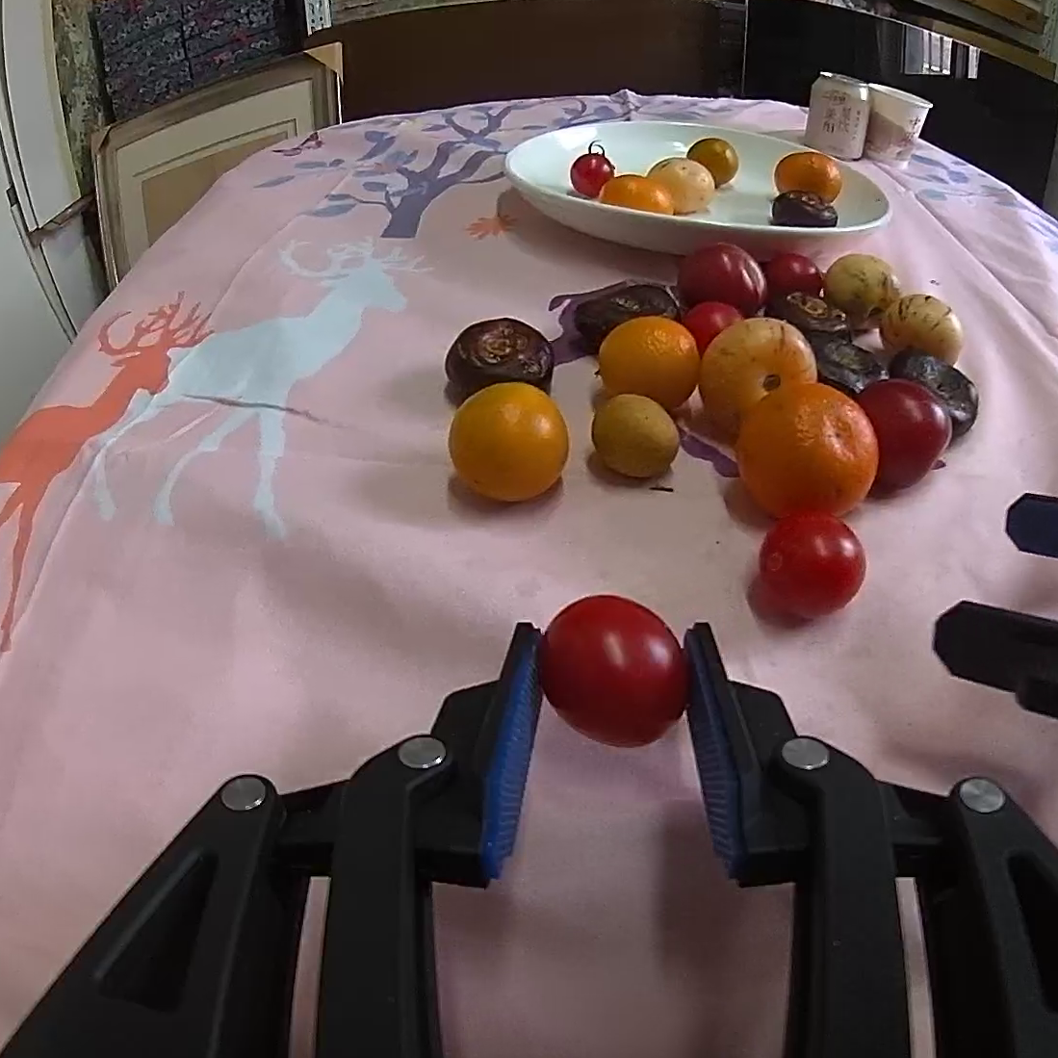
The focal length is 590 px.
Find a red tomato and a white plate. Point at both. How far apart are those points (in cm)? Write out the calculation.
Red tomato: at (610, 663), depth ≈ 10.6 cm
White plate: at (541, 164), depth ≈ 36.4 cm
Gap in the image plane ≈ 26.6 cm
Depth gap = 36.4 - 10.6 = 25.8 cm
Straight-line distance = sqrt(gap in the image plane^2 + depth gap^2) = sqrt(26.6^2 + 25.8^2) = 37.1 cm
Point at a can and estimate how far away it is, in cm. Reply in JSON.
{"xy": [840, 99], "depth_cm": 46.6}
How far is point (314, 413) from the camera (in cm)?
21.2
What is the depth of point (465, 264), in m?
0.303
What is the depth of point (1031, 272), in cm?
34.5
